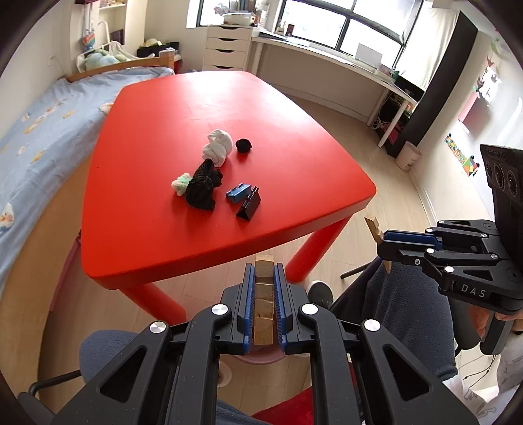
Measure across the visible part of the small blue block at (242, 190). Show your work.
True span ≈ 3.5 cm
Edges: (229, 199), (250, 185)
Span in pixels = √((250 - 229)² + (199 - 185)²) = 25 px
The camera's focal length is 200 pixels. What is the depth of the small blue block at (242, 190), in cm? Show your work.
Depth = focal length · true span / span in pixels = 200 · 3.5 / 25 = 28.0 cm
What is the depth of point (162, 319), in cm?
44.0
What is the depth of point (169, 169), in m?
0.283
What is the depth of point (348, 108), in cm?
181.5
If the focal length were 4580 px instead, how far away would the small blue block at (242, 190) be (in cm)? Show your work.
Depth = focal length · true span / span in pixels = 4580 · 3.5 / 25 = 641.2 cm
